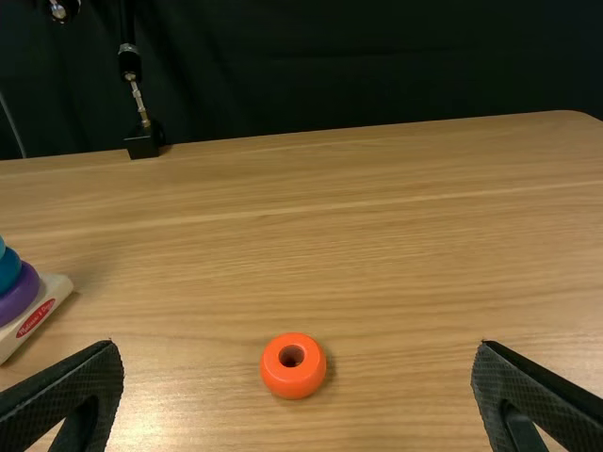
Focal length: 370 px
If I'm looking through this camera, how far away is point (475, 146), in m?
0.510 meters

What distance separates point (146, 40) from the camera, in m?
0.634 meters

point (161, 158) further from lens than point (111, 249)
Answer yes or no.
Yes

Compute the depth of point (366, 254) in camera coordinates. (Unit: m)
0.345 meters

distance camera point (59, 111)
(Unit: m)
0.686 meters

Estimate depth: point (536, 147). (Unit: m)
0.494 meters

Any idea how far point (59, 111) is from point (366, 254), in m?
0.664 meters

